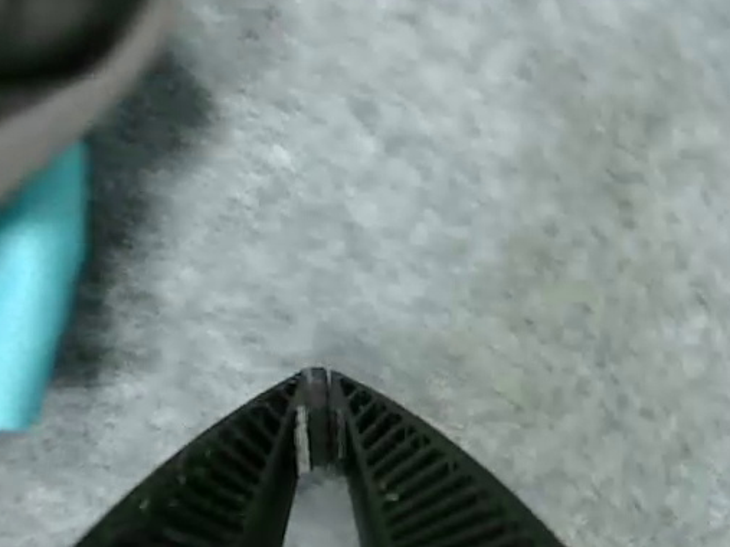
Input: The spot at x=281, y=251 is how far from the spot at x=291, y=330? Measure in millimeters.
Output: ~16 millimetres.
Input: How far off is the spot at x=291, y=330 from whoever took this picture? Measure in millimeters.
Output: ~127 millimetres.
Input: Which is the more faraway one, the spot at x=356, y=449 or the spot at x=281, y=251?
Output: The spot at x=281, y=251.
